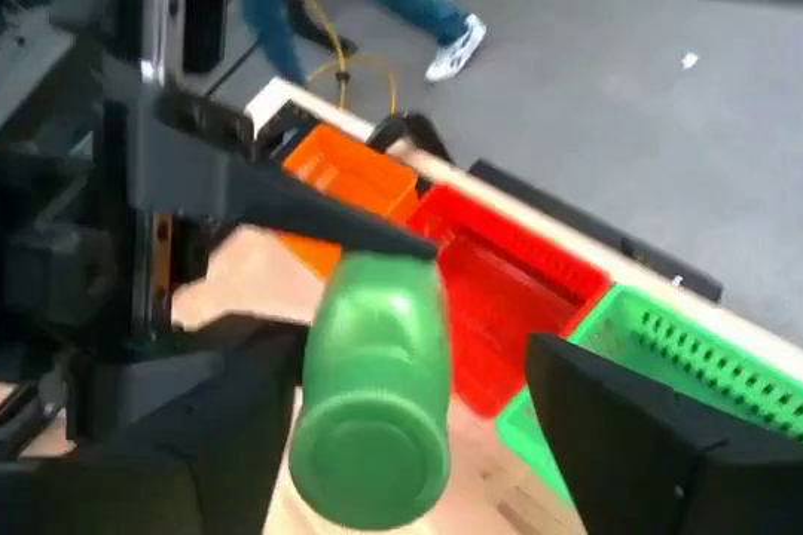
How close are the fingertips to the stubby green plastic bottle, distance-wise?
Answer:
1.6 inches
